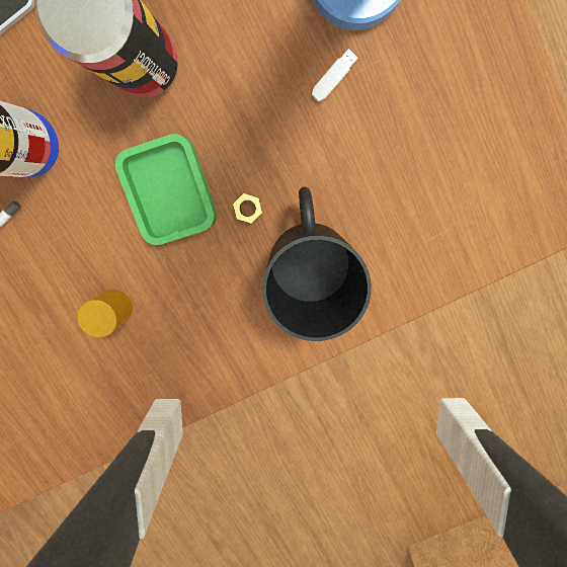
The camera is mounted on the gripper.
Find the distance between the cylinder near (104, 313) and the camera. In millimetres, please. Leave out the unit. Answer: 403
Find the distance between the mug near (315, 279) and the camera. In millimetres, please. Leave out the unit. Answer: 433
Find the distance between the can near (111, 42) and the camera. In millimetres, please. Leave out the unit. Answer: 277
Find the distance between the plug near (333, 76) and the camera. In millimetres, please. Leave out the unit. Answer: 383
